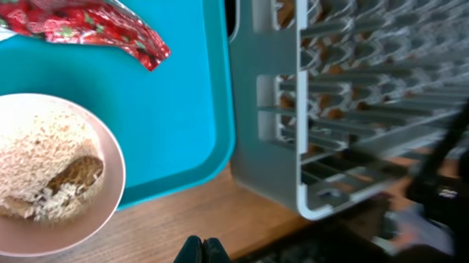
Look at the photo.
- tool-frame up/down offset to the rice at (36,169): down by 3.5 centimetres
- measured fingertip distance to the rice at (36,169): 17.8 centimetres
